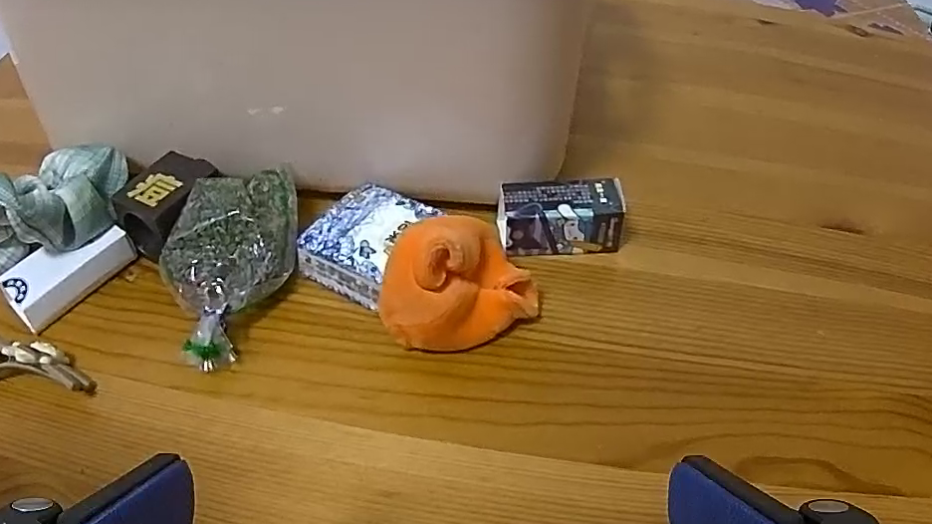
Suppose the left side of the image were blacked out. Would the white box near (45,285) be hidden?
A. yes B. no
A
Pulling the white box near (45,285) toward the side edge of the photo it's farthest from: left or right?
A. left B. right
B
